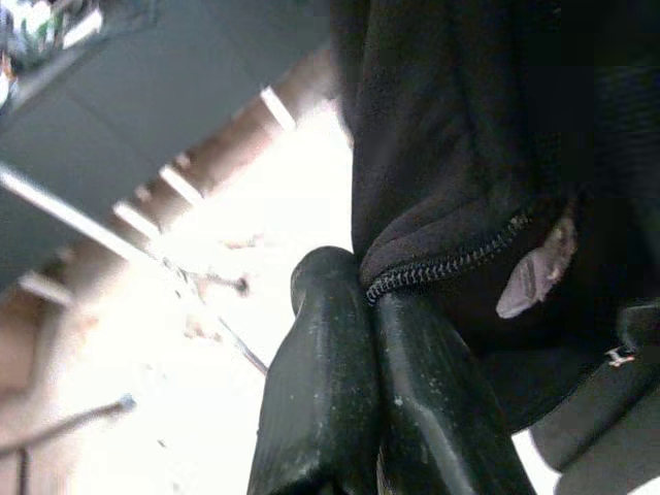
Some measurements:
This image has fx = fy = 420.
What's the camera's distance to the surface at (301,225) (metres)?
approximately 1.031 m
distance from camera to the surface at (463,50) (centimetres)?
approximately 7.5 cm
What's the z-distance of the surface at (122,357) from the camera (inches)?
approximately 41.4 in
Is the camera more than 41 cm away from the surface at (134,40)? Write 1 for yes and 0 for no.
1
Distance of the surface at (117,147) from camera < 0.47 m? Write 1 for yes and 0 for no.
0
